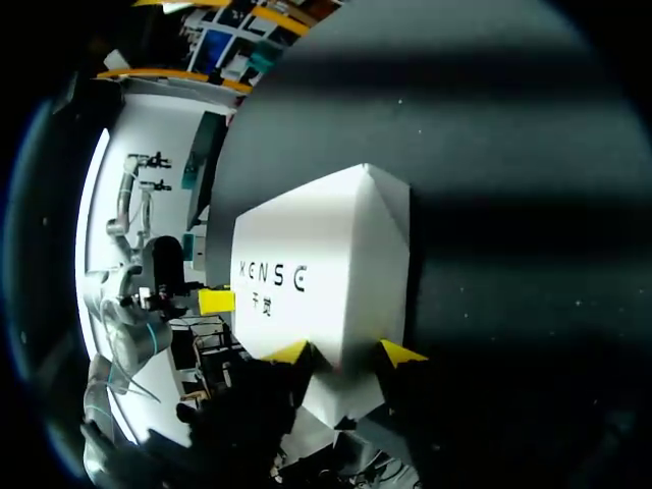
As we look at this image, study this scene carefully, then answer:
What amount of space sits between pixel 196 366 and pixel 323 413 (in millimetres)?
1930

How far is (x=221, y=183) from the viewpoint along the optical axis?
52.2 cm

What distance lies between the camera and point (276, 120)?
0.930 ft

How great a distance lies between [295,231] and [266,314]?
6.8cm

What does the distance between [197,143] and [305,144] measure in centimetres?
130.3

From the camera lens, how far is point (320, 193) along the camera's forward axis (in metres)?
0.117

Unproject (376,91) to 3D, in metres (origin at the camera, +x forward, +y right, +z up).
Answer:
(0.142, 0.031, 0.150)

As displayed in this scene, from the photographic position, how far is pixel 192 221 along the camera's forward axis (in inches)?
51.51

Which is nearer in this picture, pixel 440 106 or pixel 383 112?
pixel 440 106

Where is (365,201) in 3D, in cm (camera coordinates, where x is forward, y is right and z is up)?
(10.0, 1.2, 2.9)

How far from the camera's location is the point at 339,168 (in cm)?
17.1

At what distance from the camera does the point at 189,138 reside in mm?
2175

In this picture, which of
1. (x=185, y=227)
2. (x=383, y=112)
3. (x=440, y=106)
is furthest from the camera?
(x=185, y=227)

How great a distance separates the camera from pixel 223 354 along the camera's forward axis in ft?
6.613

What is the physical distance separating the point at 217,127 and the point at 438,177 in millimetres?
1500

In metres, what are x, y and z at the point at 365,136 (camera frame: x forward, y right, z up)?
(0.151, 0.020, 0.102)

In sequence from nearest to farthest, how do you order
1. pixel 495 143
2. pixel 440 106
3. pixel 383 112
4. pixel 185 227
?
pixel 495 143 < pixel 440 106 < pixel 383 112 < pixel 185 227

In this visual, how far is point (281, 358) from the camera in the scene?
0.084 meters

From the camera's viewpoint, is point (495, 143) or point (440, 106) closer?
point (495, 143)

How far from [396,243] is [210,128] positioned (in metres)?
1.502

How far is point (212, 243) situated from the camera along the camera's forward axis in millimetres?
546

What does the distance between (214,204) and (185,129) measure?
3.034 metres

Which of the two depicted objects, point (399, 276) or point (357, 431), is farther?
point (357, 431)
